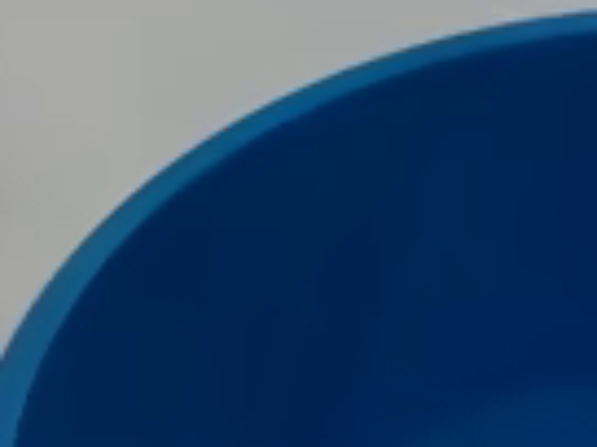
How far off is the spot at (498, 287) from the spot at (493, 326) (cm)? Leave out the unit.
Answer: 0.9
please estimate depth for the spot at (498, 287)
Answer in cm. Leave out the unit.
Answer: 24.6
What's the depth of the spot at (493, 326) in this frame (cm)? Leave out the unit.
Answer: 25.1
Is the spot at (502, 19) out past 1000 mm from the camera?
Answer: No
